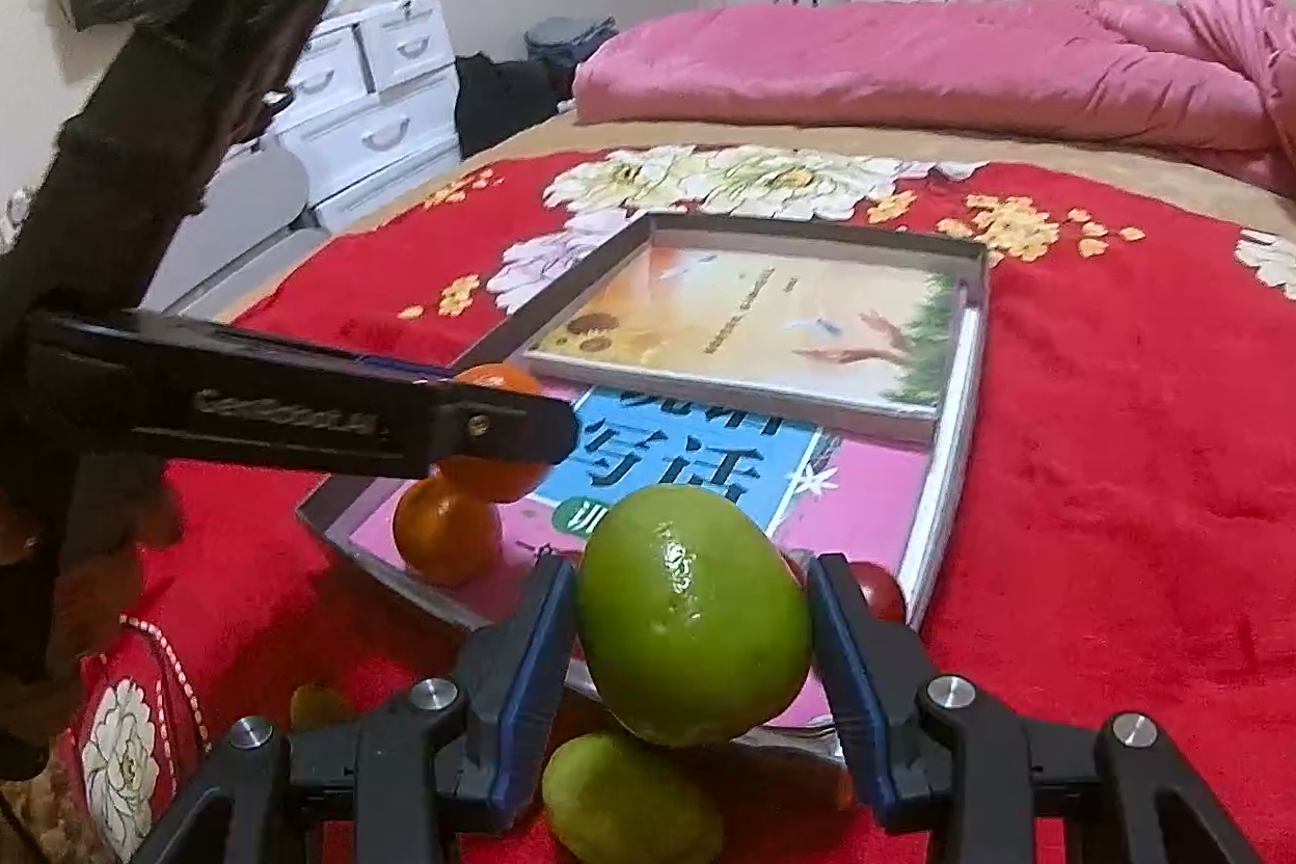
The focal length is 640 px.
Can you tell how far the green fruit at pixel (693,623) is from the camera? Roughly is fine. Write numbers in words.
ten centimetres

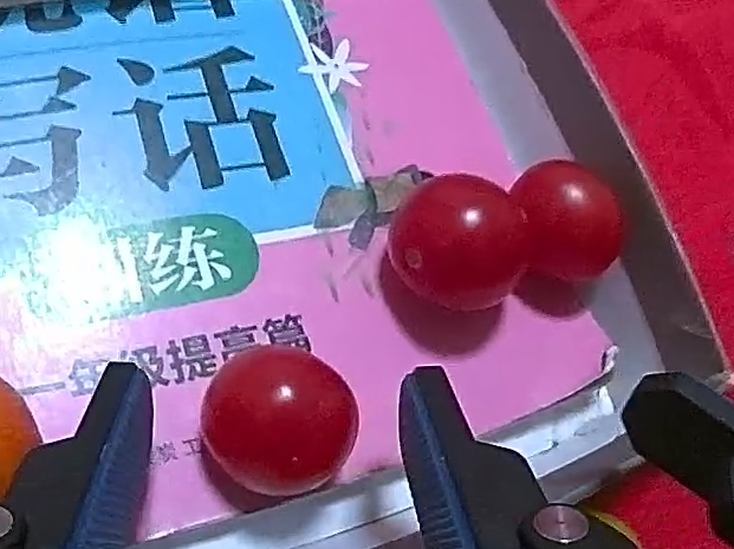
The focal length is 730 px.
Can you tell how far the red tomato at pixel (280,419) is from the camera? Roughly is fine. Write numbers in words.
twelve centimetres

